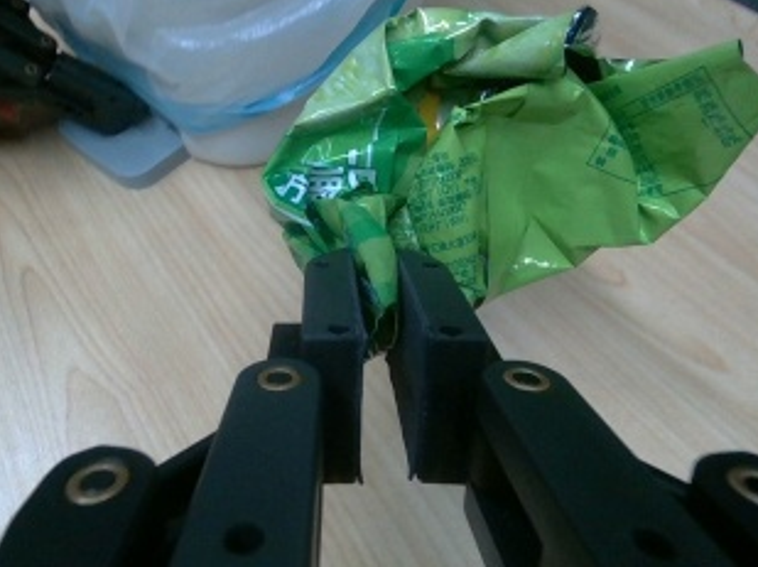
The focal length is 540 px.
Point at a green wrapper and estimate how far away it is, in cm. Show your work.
Pixel: (496, 150)
Edges: (477, 13), (567, 267)
Apparent span = √((567 − 477)² + (267 − 13)²) = 269 px
True span ≈ 6.3 cm
Distance = focal length × true span / apparent span = 540 × 6.3 / 269 = 12.6 cm
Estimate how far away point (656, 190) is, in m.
0.126
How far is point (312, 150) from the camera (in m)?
0.127
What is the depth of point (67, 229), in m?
0.254
